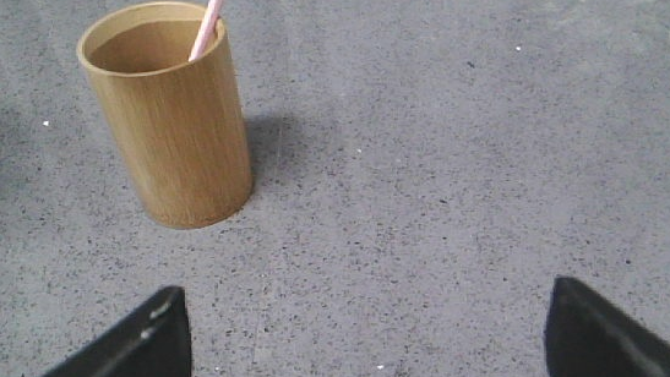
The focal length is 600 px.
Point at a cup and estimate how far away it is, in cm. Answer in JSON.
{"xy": [170, 108], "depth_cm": 33.6}
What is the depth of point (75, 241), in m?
0.402
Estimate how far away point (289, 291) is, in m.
0.373
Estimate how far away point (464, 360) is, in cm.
34.0
